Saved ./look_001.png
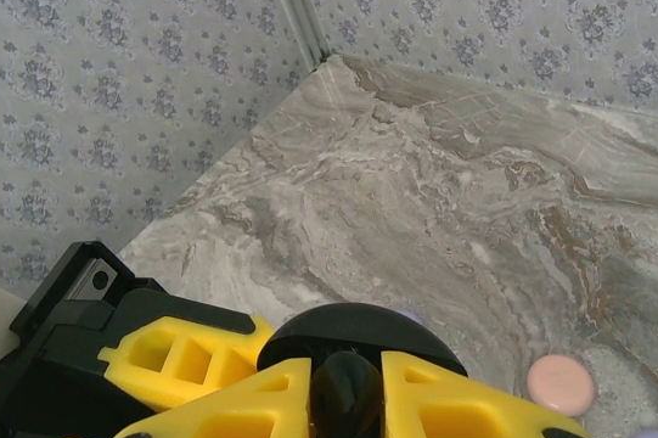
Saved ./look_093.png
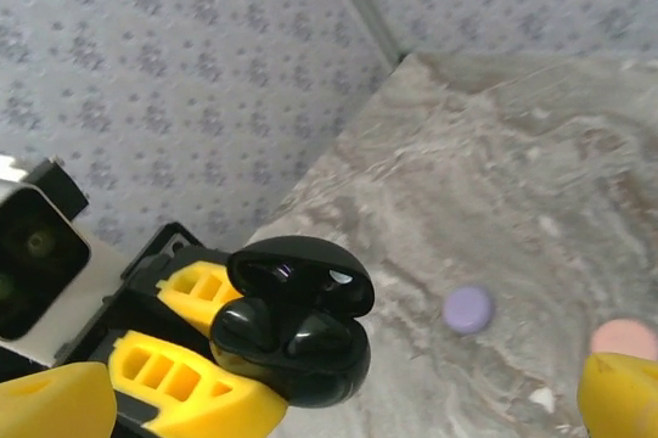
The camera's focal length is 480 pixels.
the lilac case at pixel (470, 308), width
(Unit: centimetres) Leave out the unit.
4.9
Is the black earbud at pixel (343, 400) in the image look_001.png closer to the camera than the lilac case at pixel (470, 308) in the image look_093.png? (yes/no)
yes
